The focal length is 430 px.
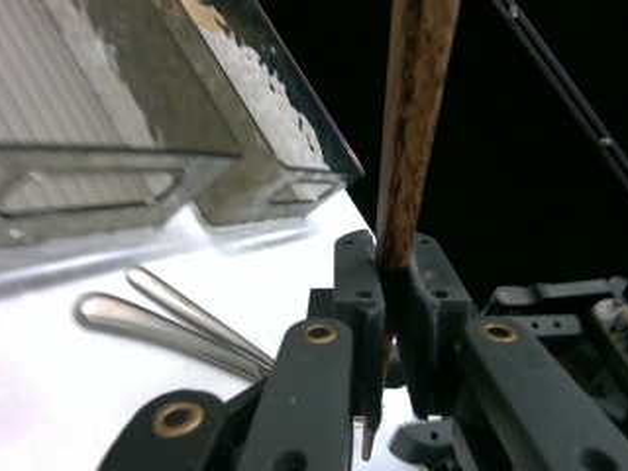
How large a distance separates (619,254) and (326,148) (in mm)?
887

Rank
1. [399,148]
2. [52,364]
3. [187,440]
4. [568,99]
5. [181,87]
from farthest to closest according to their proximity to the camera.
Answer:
[568,99] > [181,87] > [52,364] > [399,148] > [187,440]

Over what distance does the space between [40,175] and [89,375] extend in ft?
0.30

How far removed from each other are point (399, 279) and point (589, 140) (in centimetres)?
108.5

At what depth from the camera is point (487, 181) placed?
3.518 ft

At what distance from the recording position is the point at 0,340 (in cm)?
18.2

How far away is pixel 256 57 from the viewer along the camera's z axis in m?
0.45

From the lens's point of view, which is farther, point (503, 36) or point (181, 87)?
point (503, 36)

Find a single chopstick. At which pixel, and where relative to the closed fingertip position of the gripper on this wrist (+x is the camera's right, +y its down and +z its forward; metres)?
[413,128], offset (-0.002, -0.025, -0.044)

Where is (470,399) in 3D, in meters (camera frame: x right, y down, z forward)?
(0.026, 0.028, 0.070)

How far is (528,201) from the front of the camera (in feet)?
3.38

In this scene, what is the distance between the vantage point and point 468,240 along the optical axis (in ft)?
3.69

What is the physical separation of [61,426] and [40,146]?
112mm

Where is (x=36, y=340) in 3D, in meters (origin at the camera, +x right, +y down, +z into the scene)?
(-0.118, 0.045, 0.191)

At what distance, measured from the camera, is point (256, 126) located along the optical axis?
0.28 metres

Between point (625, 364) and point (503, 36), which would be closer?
point (625, 364)

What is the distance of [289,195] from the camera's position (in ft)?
1.11

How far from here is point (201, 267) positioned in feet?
0.95
